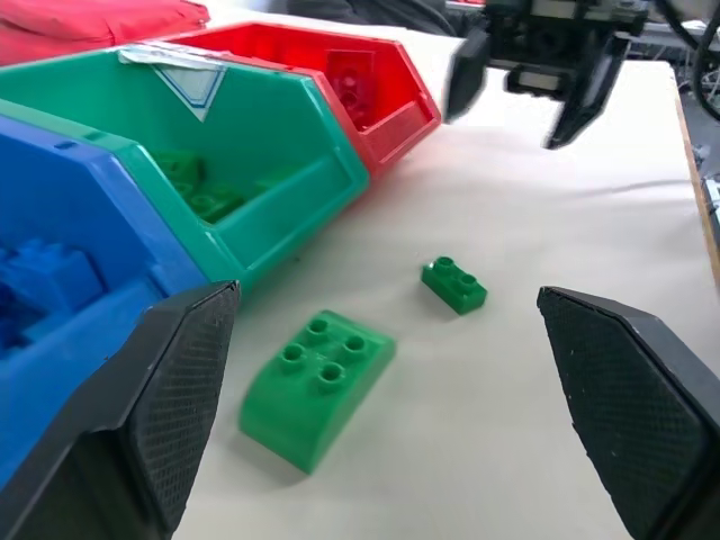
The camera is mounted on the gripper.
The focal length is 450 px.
Operator: As seen in the photo, which lies farther from the camera: point (131, 23) or point (163, 213)?
Robot: Point (131, 23).
Operator: From the camera's point of view, how much farther is point (375, 272) than point (52, 349)? In cm, please.
Robot: 10.9 cm.
Operator: What's the depth of point (425, 244) in this frame? In cm, please.
Robot: 25.0 cm.
Operator: Point (324, 419) is how far from the camera? In cm, please.
Robot: 14.1 cm.
Operator: Camera distance of point (392, 507)? In cm, please.
Robot: 13.3 cm.
